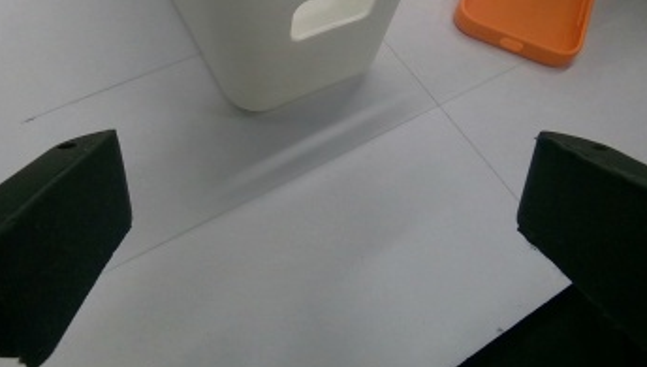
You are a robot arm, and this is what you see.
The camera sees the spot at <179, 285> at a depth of 17.1cm.
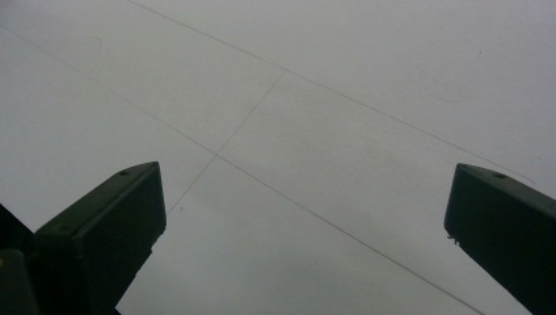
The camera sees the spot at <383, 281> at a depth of 16.1cm.
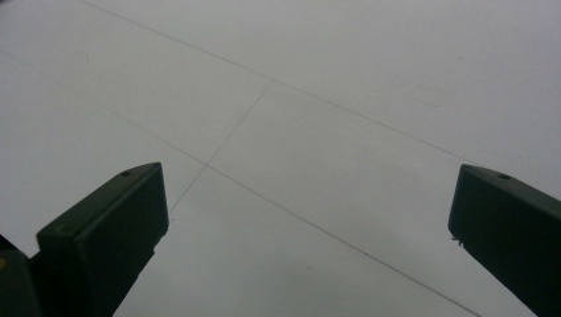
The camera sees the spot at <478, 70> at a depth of 23.5cm.
